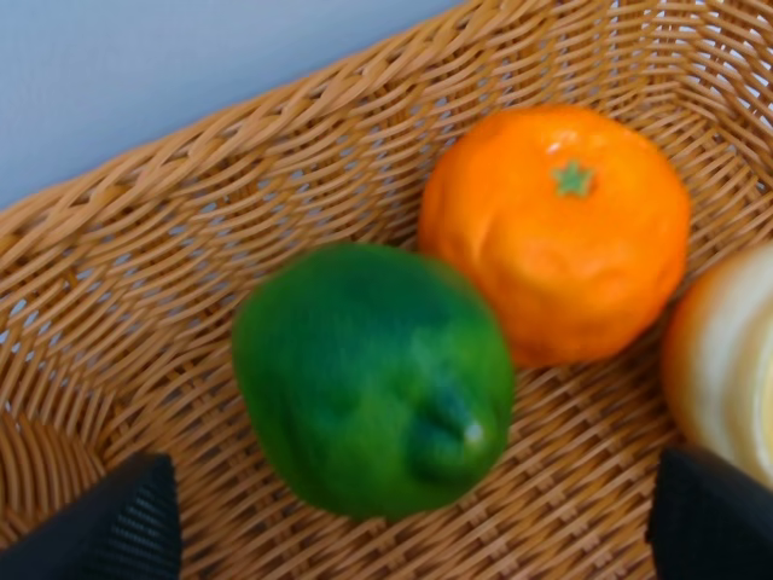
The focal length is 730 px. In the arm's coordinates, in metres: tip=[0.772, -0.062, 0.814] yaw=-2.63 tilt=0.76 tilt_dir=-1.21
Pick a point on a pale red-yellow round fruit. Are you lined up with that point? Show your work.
Pale red-yellow round fruit: at (725, 351)
Where the gripper would land, going straight down: (398, 483)
Error right in the picture ≈ 0.079 m
Error up in the picture ≈ 0.032 m
Picture right, in the arm's axes = (cos(yaw), sin(yaw)) = (cos(-2.63), sin(-2.63)) = (-0.872, -0.490)
Picture up, in the arm's axes = (-sin(yaw), cos(yaw)) = (0.490, -0.872)
Move = error right × picture right + error up × picture up = 0.079 × (-0.872, -0.490) + 0.032 × (0.490, -0.872) = (-0.053, -0.067) m
Goal = tip + move = (0.772, -0.062) + (-0.053, -0.067) = (0.719, -0.129) m
Distance to move = √((-0.053)² + (-0.067)²) = 0.085 m
Lined up (within 0.02 m)? 0.085 ≥ 0.02, so no
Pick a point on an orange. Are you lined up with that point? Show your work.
Orange: at (556, 231)
Where the gripper would land, going straight down: (398, 483)
Error right in the picture ≈ 0.040 m
Error up in the picture ≈ 0.058 m
Picture right, in the arm's axes = (cos(yaw), sin(yaw)) = (cos(-2.63), sin(-2.63)) = (-0.872, -0.490)
Picture up, in the arm's axes = (-sin(yaw), cos(yaw)) = (0.490, -0.872)
Move = error right × picture right + error up × picture up = 0.040 × (-0.872, -0.490) + 0.058 × (0.490, -0.872) = (-0.006, -0.070) m
Goal = tip + move = (0.772, -0.062) + (-0.006, -0.070) = (0.766, -0.132) m
Distance to move = √((-0.006)² + (-0.070)²) = 0.070 m
Lined up (within 0.02 m)? 0.070 ≥ 0.02, so no
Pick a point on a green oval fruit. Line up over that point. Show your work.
Green oval fruit: at (376, 381)
Where the gripper would land, going straight down: (398, 483)
Error right in the picture ≈ -0.005 m
Error up in the picture ≈ 0.018 m
Picture right, in the arm's axes = (cos(yaw), sin(yaw)) = (cos(-2.63), sin(-2.63)) = (-0.872, -0.490)
Picture up, in the arm's axes = (-sin(yaw), cos(yaw)) = (0.490, -0.872)
Move = error right × picture right + error up × picture up = -0.005 × (-0.872, -0.490) + 0.018 × (0.490, -0.872) = (0.013, -0.013) m
Goal = tip + move = (0.772, -0.062) + (0.013, -0.013) = (0.785, -0.075) m
Distance to move = √(0.013² + (-0.013)²) = 0.018 m
Lined up to begin with (within 0.02 m)? 0.018 < 0.02, so yes
